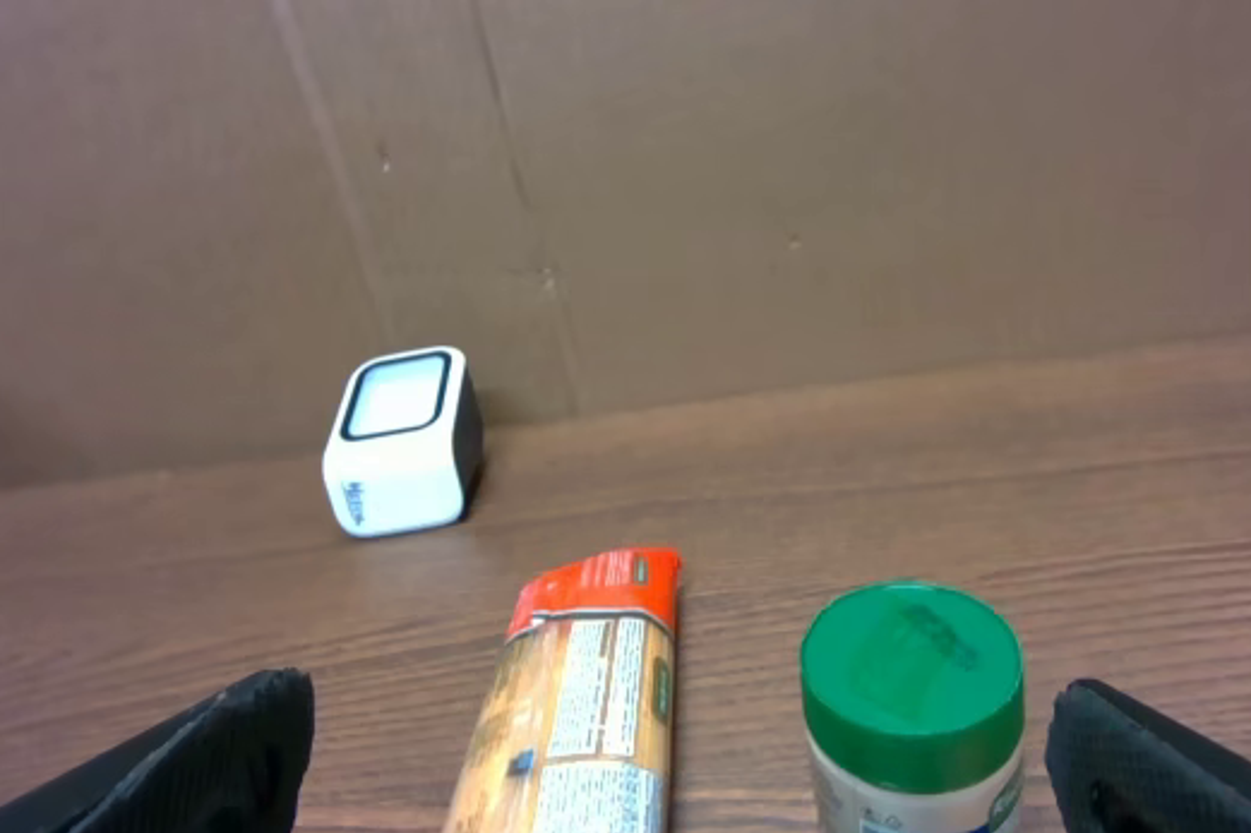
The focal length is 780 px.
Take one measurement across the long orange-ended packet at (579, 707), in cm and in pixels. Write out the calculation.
Real span ≈ 7.9 cm
Opposite edges: (485, 703), (670, 711)
Span in the image = √((670 − 485)² + (711 − 703)²) = 185 px
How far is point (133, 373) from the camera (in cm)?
69.0
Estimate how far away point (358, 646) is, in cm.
42.7
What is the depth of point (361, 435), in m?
0.523
